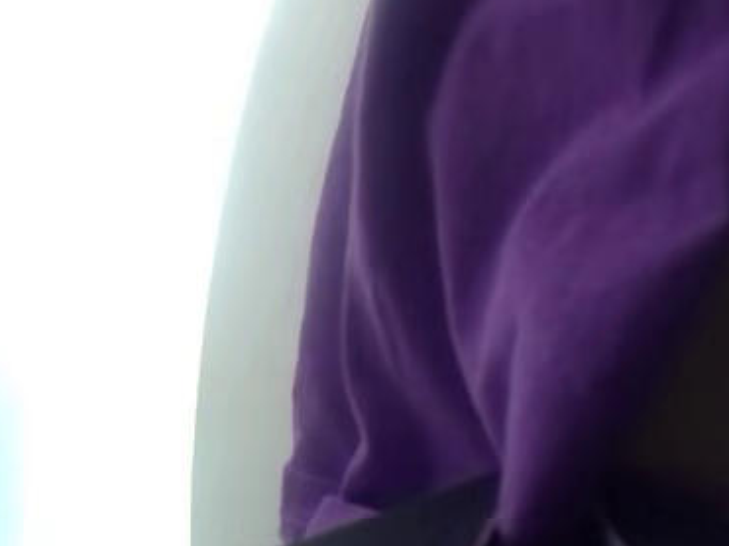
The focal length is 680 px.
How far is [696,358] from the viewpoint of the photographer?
0.289 ft

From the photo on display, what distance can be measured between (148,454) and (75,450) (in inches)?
2.48

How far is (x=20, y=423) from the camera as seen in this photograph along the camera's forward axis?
1.602ft

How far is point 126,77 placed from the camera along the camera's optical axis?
1.613 feet

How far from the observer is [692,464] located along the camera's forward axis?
0.282 feet

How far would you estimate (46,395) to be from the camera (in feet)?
1.627

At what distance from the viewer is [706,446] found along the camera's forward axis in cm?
8.4

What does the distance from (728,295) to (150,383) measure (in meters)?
0.503

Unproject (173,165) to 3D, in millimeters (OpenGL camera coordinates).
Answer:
(-152, 83, -515)

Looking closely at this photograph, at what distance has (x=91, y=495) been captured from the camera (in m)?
0.517

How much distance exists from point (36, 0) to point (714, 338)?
528 mm

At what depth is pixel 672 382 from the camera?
91mm

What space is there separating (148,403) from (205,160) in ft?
0.643

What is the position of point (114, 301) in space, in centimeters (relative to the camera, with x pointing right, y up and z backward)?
(-19.9, -2.0, -51.1)

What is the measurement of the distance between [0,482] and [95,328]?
0.503 feet

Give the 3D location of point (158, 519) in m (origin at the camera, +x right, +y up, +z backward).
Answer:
(-0.186, -0.202, -0.537)

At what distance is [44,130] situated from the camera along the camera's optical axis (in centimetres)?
47.3

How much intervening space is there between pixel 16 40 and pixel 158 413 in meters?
0.312
